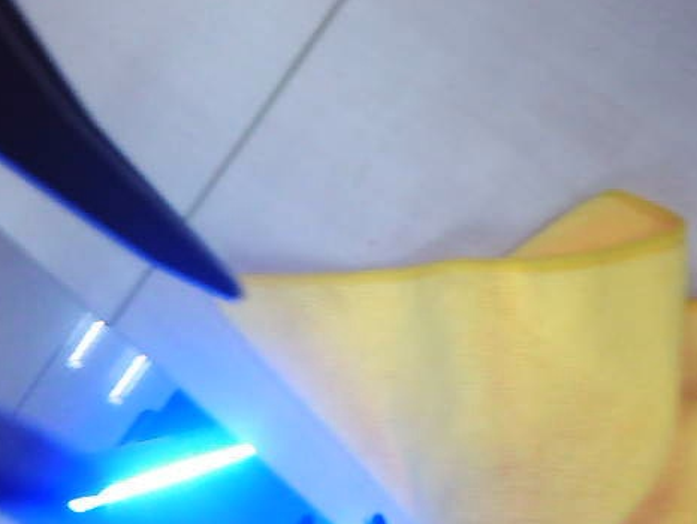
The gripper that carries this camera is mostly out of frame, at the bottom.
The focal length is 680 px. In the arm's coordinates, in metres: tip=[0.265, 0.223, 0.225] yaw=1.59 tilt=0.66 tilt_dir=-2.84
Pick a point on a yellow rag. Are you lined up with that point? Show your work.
Yellow rag: at (627, 451)
Going straight down, the gripper lands at: (479, 394)
Error right in the picture ≈ 0.053 m
Error up in the picture ≈ -0.017 m
Picture right, in the arm's axes = (cos(yaw), sin(yaw)) = (cos(1.59), sin(1.59)) = (-0.019, 1.000)
Picture up, in the arm's axes = (-sin(yaw), cos(yaw)) = (-1.000, -0.019)
Move = error right × picture right + error up × picture up = 0.053 × (-0.019, 1.000) + (-0.017) × (-1.000, -0.019) = (0.016, 0.053) m
Target = tip + move = (0.265, 0.223) + (0.016, 0.053) = (0.281, 0.276) m
Length of the move = √(0.016² + 0.053²) = 0.055 m
Lined up (within 0.02 m)? 0.055 ≥ 0.02, so no
